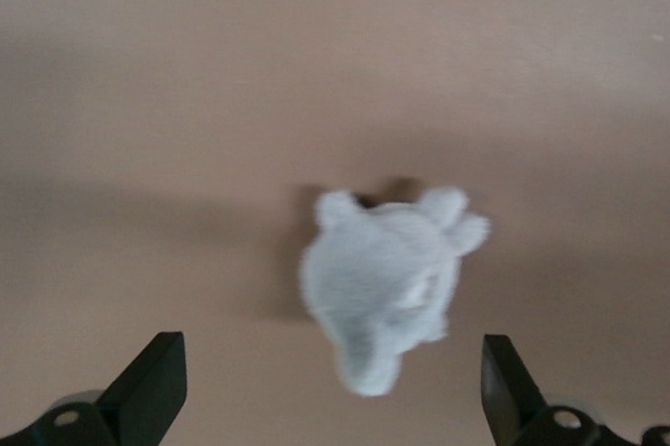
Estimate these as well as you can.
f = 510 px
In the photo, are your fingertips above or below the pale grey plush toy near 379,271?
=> below
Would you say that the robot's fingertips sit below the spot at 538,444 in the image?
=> no
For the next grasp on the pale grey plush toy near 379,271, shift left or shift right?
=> right
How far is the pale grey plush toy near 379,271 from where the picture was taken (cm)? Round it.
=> 27 cm
